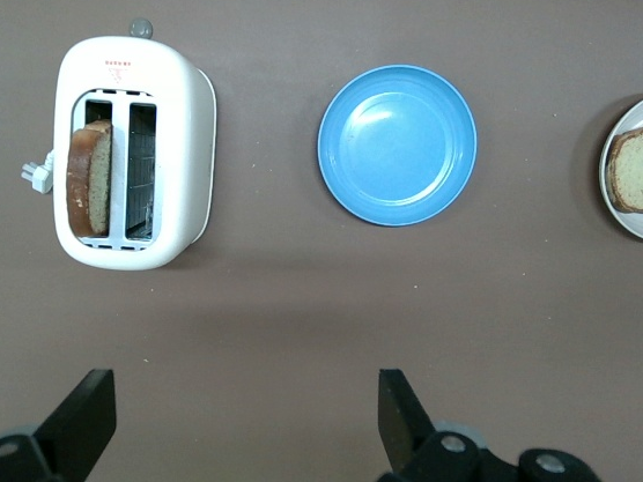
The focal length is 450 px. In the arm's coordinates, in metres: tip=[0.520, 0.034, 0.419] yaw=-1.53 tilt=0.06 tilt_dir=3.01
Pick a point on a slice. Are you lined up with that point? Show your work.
Slice: at (89, 158)
Where the gripper would land: (272, 208)
Offset right in the picture ≈ -0.148 m
Offset up in the picture ≈ 0.074 m
Picture right, in the arm's axes = (cos(yaw), sin(yaw)) = (cos(-1.53), sin(-1.53)) = (0.041, -0.999)
Picture up, in the arm's axes = (-sin(yaw), cos(yaw)) = (0.999, 0.041)
Move = offset right * picture right + offset up * picture up = -0.148 * (0.041, -0.999) + 0.074 * (0.999, 0.041) = (0.068, 0.151) m
Goal = tip + move = (0.520, 0.034) + (0.068, 0.151) = (0.588, 0.185) m
Distance to move = sqrt(0.068^2 + 0.151^2) = 0.166 m
Lined up (within 0.02 m)? 0.166 >= 0.02, so no
